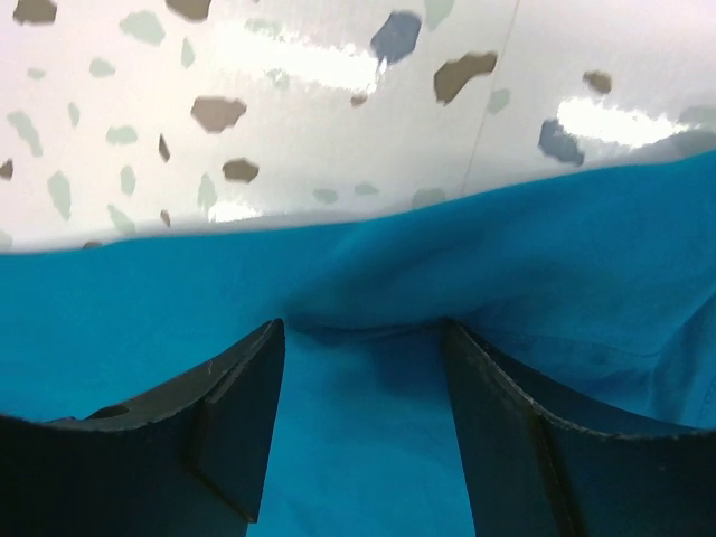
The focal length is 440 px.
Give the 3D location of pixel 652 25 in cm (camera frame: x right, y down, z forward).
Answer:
(7.3, -6.4, 11.1)

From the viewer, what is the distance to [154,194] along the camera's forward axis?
0.551 feet

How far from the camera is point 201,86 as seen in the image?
14.8cm

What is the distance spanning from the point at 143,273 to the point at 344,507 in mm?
135

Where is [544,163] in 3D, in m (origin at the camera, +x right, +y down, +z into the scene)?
(0.052, -0.033, 0.129)

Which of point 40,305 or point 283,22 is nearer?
point 283,22

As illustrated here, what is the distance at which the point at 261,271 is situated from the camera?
0.16 metres

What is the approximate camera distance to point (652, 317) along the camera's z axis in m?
0.13

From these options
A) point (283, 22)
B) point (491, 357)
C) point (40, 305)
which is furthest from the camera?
point (40, 305)

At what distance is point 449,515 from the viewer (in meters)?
0.18

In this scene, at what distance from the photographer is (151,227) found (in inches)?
6.85

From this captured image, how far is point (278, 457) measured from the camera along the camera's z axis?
0.19m

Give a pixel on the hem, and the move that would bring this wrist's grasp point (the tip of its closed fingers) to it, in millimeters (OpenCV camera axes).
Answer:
(364, 327), offset (0, 0, 8)

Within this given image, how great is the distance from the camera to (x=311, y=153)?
0.15 metres

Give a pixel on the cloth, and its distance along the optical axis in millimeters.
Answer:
(369, 446), 181 millimeters

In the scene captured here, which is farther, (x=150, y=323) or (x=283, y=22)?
(x=150, y=323)

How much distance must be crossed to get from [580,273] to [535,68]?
2.34 inches

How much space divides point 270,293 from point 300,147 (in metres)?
0.05
